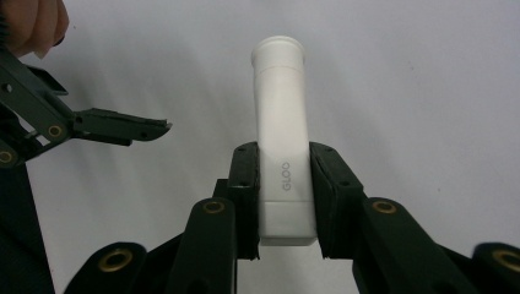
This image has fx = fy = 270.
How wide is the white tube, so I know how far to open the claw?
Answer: 16 millimeters
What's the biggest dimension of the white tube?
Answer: 74 millimeters
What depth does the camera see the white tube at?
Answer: 78 millimeters
